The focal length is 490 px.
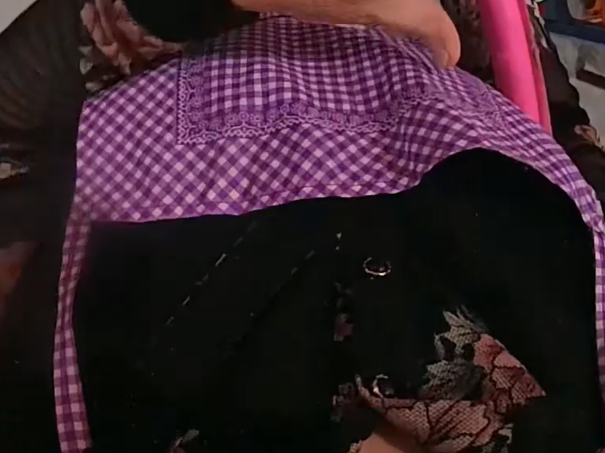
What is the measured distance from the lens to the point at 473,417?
0.130 m

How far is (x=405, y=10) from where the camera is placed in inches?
7.88

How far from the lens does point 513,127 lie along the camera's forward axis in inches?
8.21

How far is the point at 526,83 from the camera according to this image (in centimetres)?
25.0

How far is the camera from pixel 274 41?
25.9 centimetres
